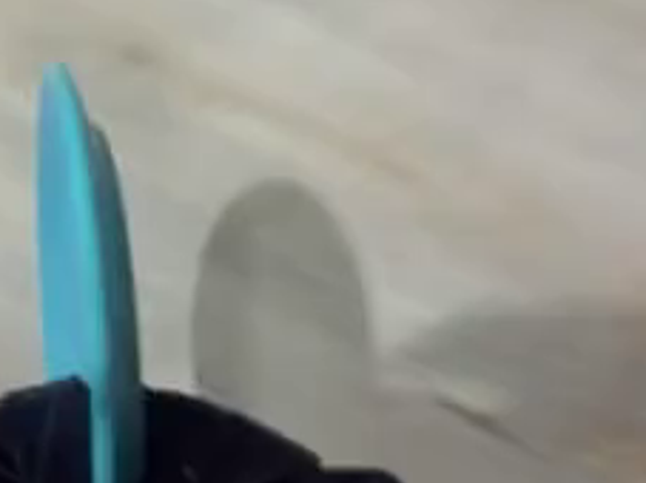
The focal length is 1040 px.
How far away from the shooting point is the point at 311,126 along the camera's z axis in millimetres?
378

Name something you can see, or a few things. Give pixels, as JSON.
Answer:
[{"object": "blue plate", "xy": [86, 288]}]

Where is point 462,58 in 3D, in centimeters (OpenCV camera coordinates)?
(4.5, -6.1, 37.5)

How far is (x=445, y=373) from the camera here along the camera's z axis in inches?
14.31

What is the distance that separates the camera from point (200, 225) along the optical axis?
37.7 cm

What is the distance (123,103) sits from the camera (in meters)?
0.386

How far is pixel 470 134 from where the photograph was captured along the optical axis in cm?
37.1

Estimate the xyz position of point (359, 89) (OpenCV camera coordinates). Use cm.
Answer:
(1.1, -5.2, 37.7)

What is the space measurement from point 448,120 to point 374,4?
0.049 meters

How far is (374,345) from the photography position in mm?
367

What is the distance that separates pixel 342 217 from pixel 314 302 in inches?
1.23

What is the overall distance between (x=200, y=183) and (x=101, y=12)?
0.251ft

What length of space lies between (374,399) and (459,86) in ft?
0.359

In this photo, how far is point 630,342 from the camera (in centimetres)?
36.0

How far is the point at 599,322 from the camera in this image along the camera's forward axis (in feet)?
1.184
